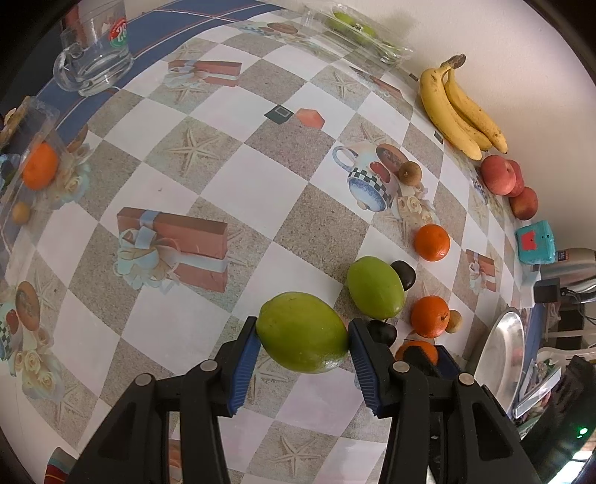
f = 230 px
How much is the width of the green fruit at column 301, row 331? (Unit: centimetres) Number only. 3.8
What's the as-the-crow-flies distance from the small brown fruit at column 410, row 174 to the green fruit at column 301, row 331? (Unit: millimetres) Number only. 193
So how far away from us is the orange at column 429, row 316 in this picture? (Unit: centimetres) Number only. 17.2
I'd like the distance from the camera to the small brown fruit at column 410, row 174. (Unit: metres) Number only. 0.201
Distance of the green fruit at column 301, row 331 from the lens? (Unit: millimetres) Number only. 97
